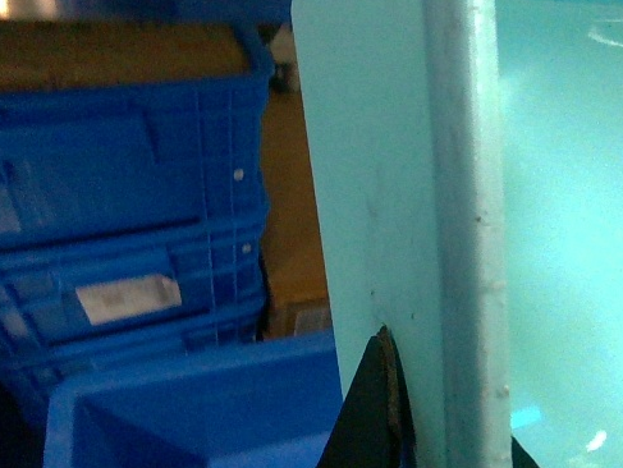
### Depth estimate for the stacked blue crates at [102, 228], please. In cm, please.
49.1 cm

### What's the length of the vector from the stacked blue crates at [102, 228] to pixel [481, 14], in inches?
19.0 in

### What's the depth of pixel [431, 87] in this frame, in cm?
6.0 cm

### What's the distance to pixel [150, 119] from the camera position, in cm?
42.8 cm

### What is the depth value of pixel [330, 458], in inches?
2.7 in

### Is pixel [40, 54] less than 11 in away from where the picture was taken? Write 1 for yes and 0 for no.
0

